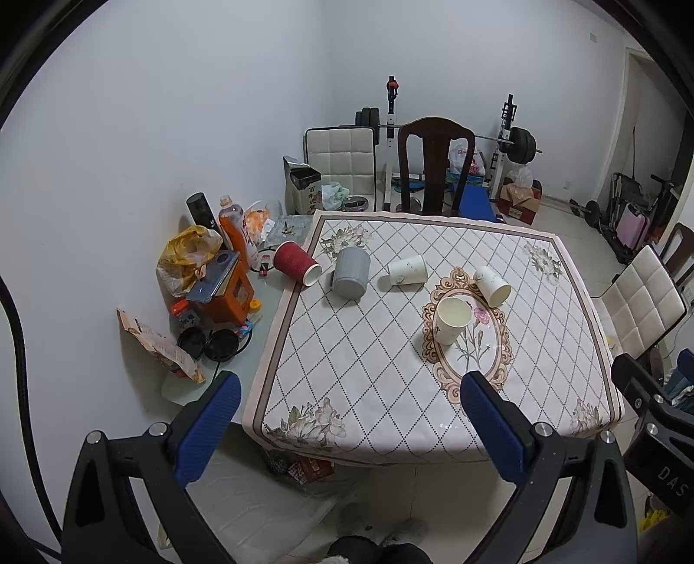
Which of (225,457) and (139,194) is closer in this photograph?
(139,194)

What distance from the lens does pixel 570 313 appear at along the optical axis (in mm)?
548

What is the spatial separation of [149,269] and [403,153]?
121.2 cm

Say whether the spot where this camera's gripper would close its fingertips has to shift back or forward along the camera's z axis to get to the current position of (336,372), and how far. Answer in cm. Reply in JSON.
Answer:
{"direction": "forward", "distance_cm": 38.3}

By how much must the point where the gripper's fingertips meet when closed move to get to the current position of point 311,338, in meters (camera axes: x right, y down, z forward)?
(-0.083, 0.061, 0.439)

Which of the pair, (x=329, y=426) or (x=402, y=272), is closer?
(x=329, y=426)

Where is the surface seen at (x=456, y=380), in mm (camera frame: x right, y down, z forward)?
(212, 173, 481)

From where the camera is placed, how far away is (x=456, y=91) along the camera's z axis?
1582mm

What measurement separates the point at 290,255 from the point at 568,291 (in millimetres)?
804

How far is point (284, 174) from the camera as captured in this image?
117.4 cm

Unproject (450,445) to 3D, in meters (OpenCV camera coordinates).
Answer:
(0.183, 0.274, 0.401)

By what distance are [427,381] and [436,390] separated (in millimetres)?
27

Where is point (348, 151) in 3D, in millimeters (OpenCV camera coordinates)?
(-5, -805, 1357)

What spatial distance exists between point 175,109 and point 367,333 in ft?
2.336

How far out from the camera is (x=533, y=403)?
1.383 feet

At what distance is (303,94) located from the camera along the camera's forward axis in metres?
1.158

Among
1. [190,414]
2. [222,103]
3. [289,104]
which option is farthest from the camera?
[289,104]

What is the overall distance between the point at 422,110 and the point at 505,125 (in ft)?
2.358

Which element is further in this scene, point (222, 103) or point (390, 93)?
point (390, 93)

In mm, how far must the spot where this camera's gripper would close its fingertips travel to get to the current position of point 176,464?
93

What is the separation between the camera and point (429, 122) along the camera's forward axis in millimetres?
1084

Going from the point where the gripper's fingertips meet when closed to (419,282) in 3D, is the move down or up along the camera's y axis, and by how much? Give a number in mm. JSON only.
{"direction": "up", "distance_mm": 62}

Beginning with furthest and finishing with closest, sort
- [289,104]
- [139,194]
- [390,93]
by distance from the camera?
[390,93] → [289,104] → [139,194]

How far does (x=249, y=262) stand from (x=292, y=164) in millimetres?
714

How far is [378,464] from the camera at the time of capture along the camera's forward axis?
0.460 meters

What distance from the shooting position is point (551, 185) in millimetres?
2063

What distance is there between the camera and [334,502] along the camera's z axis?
1.806 ft
